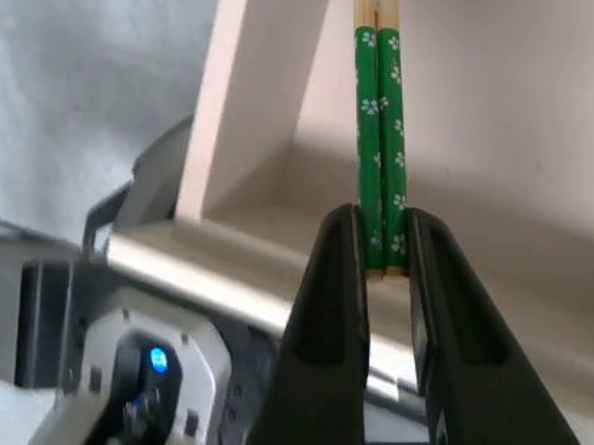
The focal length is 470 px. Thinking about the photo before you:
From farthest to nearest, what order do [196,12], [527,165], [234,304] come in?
[196,12], [527,165], [234,304]

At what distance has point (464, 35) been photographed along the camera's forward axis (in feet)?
1.239

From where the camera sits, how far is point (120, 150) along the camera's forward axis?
3.221 ft

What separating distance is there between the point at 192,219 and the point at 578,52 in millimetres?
318

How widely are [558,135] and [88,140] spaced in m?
0.901

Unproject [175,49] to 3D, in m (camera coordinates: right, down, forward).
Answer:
(-0.218, -0.314, 0.895)

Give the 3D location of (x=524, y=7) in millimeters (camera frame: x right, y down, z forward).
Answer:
(180, -170, 360)

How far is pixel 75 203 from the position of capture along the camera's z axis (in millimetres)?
1065

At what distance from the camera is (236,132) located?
34.8 cm

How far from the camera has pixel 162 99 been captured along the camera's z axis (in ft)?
3.019

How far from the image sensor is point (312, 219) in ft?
1.375

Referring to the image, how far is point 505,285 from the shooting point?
1.259ft

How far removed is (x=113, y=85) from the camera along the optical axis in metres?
0.953

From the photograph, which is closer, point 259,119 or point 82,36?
point 259,119

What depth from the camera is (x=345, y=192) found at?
43.0cm

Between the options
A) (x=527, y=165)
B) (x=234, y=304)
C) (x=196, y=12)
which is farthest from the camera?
(x=196, y=12)

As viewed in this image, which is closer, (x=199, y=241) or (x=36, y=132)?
(x=199, y=241)

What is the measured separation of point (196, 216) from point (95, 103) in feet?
2.490

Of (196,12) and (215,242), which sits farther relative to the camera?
(196,12)

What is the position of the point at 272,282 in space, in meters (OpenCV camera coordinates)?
(-0.014, 0.035, 0.278)

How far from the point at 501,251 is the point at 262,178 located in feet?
0.700

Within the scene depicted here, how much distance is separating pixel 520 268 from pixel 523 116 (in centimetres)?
12.7
